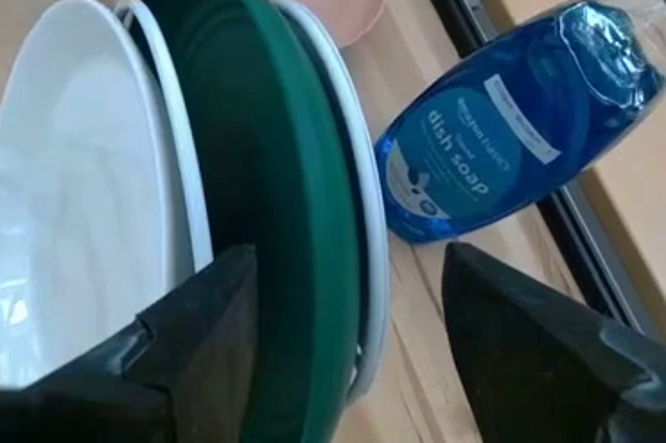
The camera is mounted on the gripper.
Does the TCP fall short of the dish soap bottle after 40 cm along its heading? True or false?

False.

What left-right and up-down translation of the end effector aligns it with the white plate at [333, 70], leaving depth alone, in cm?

left by 0.0 / up by 2.1

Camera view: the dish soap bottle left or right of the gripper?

right

